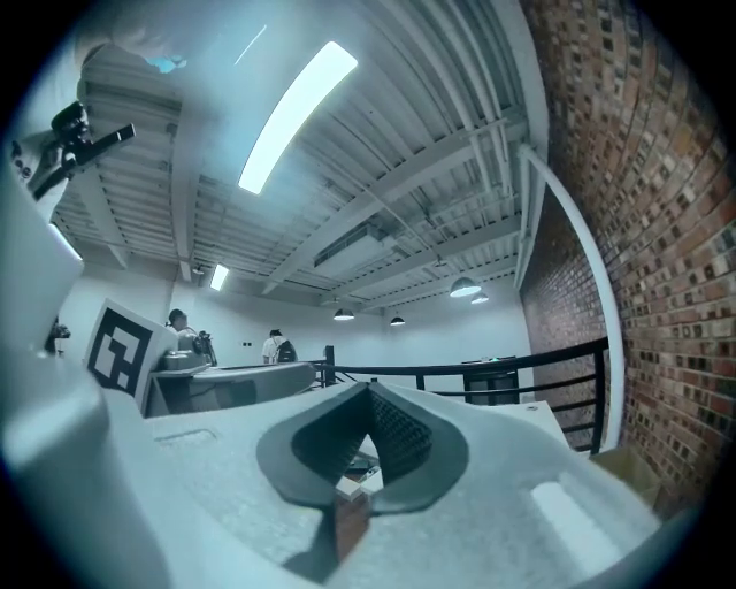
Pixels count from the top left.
Input: From the spot at x=288, y=238, how far is the spot at x=208, y=300 (meters)? Answer in a sentence.
Output: I get 2.67 m.
Input: From the spot at x=368, y=303, how far is the spot at x=304, y=173 (meters)? Answer in a sentence.
Output: I get 4.96 m.
Input: From the spot at x=299, y=242, how far is the spot at x=460, y=201 (meters)? Answer in a sentence.
Output: I get 2.56 m.
